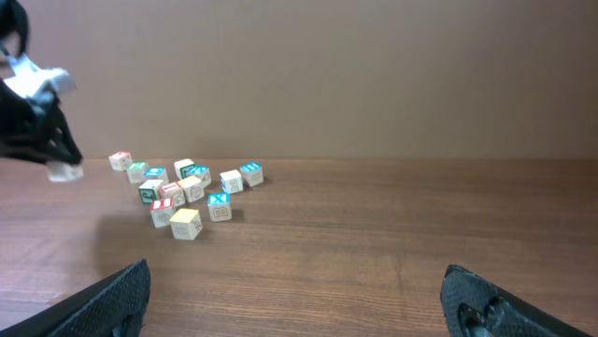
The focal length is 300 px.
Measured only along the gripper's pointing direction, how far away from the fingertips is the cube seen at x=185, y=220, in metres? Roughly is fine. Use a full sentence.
The remaining forward travel before the fingers are even with the cube seen at x=185, y=220 is 0.26m.
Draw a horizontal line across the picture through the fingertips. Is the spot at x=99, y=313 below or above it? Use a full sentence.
The spot at x=99, y=313 appears below the fingertips in the picture.
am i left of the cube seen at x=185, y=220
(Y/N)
N.
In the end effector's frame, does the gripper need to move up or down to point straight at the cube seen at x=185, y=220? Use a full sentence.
To aim directly at the cube seen at x=185, y=220, the end effector must shift, in its own frame, down.
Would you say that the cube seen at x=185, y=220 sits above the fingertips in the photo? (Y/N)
Y.
